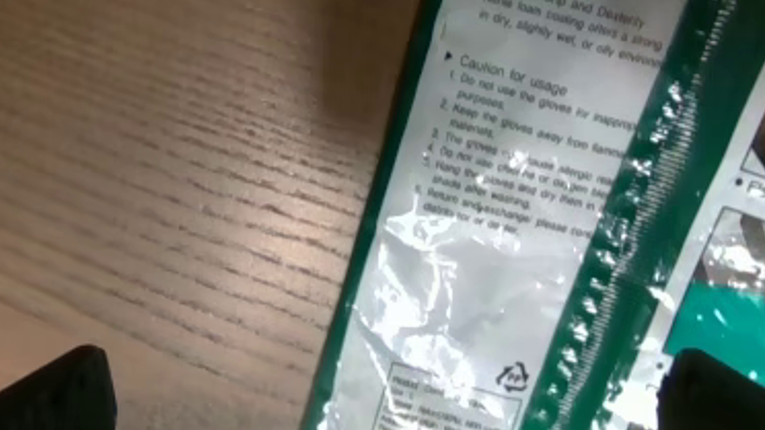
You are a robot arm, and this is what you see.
the glove packet at <646, 149> lateral side	right
the glove packet at <646, 149> distance along gripper axis	2.5 inches
